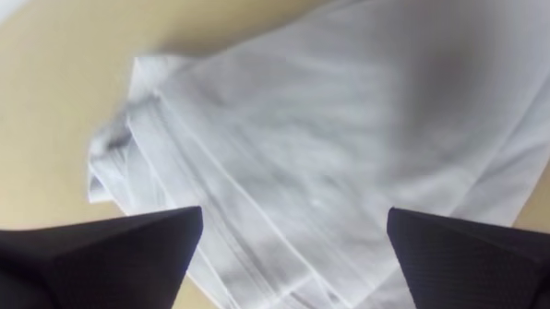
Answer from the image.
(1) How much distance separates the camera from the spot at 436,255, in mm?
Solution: Estimated at 75 millimeters.
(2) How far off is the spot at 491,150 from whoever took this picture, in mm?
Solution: It's 157 millimeters away.
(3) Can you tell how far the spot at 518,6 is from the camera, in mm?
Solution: Approximately 208 millimeters.
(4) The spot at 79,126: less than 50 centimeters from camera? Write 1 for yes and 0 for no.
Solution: 1
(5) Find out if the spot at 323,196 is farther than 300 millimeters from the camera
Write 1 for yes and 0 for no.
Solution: 0
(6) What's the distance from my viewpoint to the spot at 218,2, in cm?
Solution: Depth: 23.0 centimeters.
